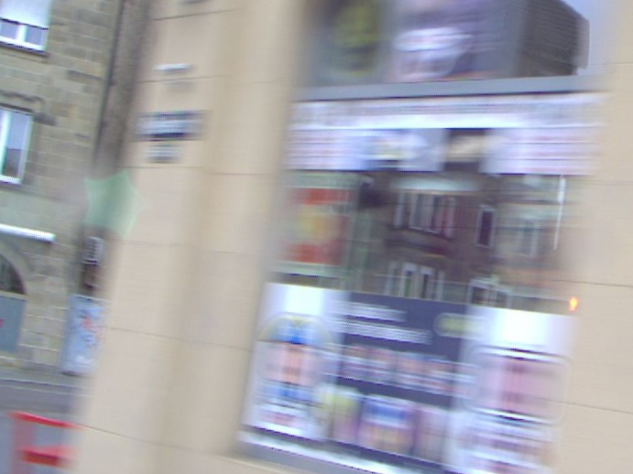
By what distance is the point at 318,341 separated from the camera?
5291mm

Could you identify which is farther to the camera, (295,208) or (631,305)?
(295,208)

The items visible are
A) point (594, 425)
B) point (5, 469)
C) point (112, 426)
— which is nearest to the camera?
point (594, 425)

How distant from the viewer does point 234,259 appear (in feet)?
18.5

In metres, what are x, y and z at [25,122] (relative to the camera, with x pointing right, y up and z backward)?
(-7.54, 2.79, -27.17)

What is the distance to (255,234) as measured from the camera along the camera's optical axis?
18.4ft

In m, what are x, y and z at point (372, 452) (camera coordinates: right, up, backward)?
(0.29, -1.11, -4.85)

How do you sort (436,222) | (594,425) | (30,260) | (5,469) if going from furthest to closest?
(30,260), (436,222), (5,469), (594,425)

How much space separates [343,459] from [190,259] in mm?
1569

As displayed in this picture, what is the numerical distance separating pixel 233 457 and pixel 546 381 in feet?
6.85

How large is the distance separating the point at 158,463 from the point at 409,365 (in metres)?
1.76

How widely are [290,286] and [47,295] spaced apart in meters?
21.3

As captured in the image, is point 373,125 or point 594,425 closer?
point 594,425

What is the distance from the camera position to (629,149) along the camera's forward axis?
4.03 m

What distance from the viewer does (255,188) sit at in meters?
5.63

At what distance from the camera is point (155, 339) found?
573cm

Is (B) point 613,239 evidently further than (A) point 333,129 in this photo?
No

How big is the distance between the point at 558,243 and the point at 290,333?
71.1 inches

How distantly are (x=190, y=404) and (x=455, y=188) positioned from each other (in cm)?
205

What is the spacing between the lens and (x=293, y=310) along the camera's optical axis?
554 cm

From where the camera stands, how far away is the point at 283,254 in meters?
5.66

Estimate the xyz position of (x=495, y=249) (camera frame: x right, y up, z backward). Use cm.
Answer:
(193, -10, -979)

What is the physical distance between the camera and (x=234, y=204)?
5748 mm
